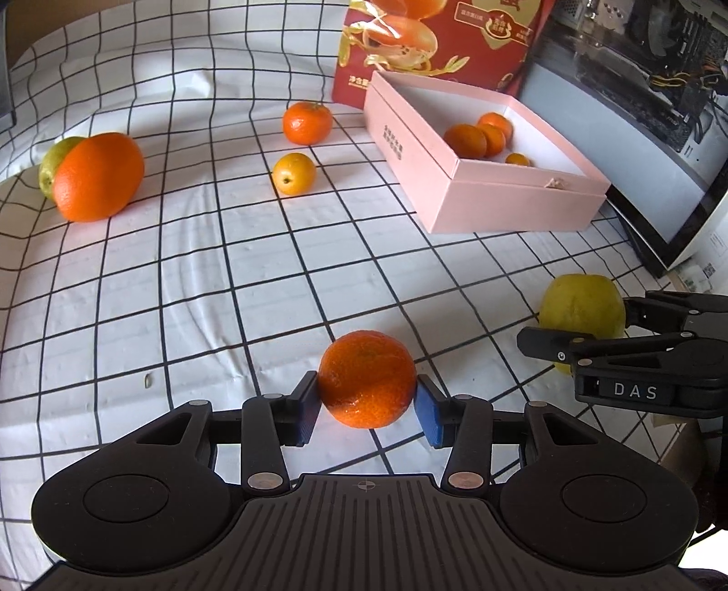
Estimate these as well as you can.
Q: I'd like the distance from the camera to pixel (516, 220). Measure in metres.
A: The depth at pixel (516, 220) is 0.266 meters.
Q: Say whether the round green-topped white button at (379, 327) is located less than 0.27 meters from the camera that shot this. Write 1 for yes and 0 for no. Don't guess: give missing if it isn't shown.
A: missing
Q: Where in the image can you see a checked cloth? Don't guess: give missing if it isn't shown.
A: (182, 282)
Q: What distance is pixel (608, 222) from the camera at (metres)?
A: Pixel (608, 222) lies at roughly 0.339 meters from the camera.
